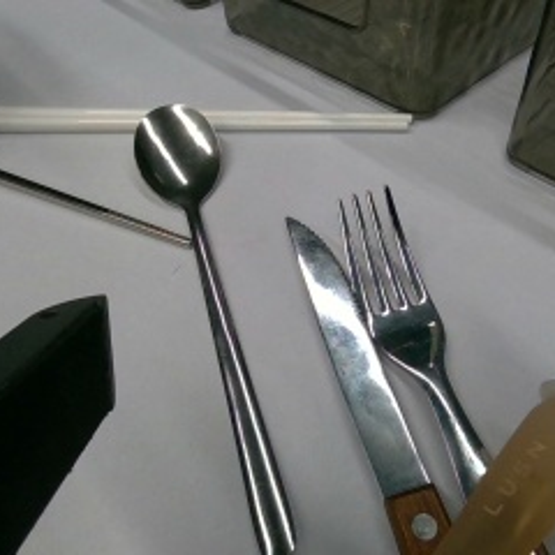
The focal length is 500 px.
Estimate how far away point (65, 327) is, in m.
0.07
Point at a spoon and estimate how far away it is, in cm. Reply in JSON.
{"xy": [176, 144], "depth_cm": 21.1}
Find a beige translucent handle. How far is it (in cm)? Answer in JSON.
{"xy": [544, 468], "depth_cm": 10.9}
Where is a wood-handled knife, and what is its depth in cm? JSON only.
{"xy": [412, 502], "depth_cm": 12.2}
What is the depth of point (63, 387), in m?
0.07
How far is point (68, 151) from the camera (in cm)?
24.0
